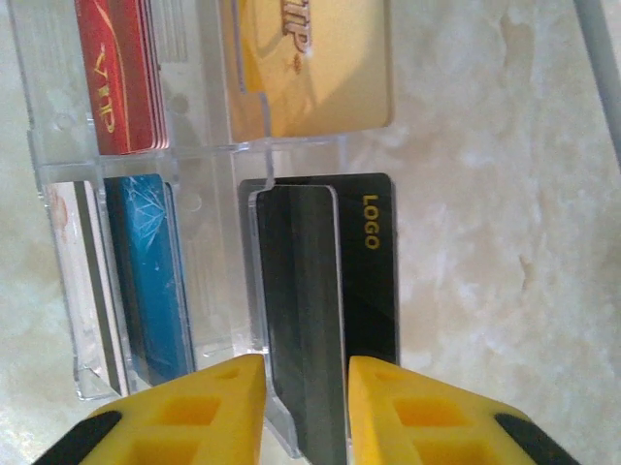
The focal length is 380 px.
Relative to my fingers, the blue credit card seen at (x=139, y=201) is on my left.
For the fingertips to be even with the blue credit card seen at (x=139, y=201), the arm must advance 5 cm.
